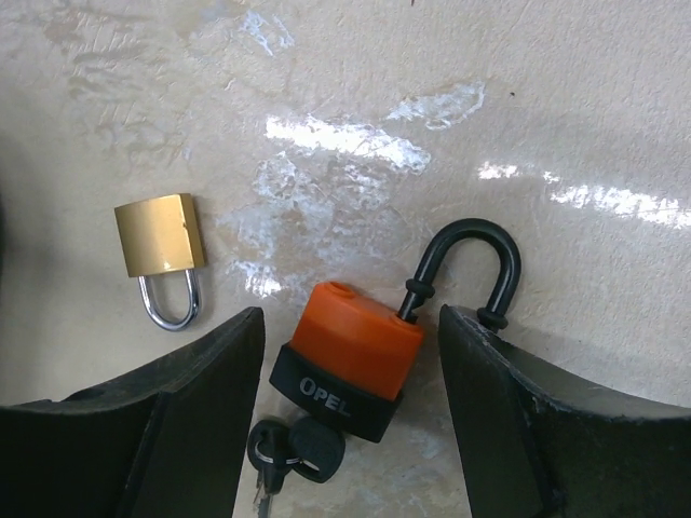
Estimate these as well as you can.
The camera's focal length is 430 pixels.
More than 12 inches between the camera and the orange-bodied padlock @ (356,329)? Nope
Need to know if the surface at (363,167) is further from the camera than the surface at (11,394). Nope
what depth is the surface at (429,182) at
(in inches) Number only. 5.9
Check: the surface at (171,291) nearer than 4 inches to camera? Nope
From the camera's viewpoint, is the small brass padlock @ (162,235) closer in than the surface at (458,201)? Nope
In this photo, does the surface at (87,300) lie less than 6 inches from the point the shot was taken from? Nope
So how far away from us is the surface at (224,241) in this picture in inches? Number only. 7.0
